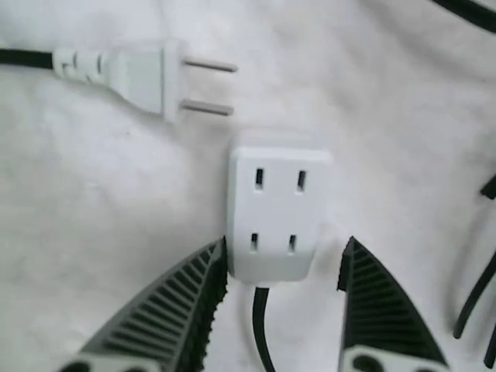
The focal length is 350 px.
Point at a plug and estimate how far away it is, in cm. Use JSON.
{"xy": [277, 172], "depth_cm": 9.9}
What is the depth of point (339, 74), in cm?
10.9
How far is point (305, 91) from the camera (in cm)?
11.1
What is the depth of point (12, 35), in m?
0.107
